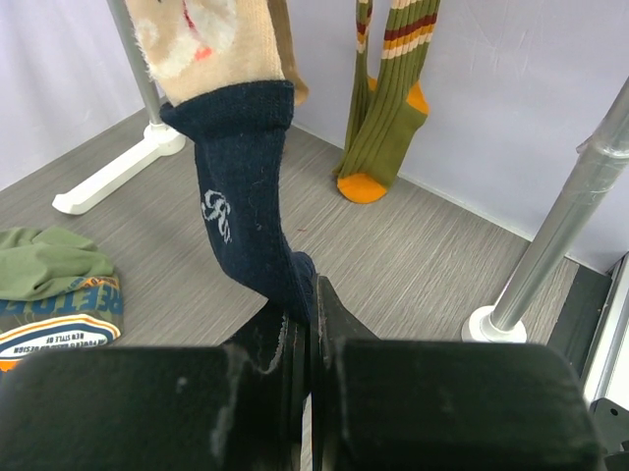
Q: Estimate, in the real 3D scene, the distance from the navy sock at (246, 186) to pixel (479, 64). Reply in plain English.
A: They're about 452 mm apart.
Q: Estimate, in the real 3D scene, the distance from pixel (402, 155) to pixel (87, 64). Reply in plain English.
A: They're about 480 mm apart.
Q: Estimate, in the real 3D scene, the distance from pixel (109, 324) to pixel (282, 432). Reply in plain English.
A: They're about 404 mm apart.
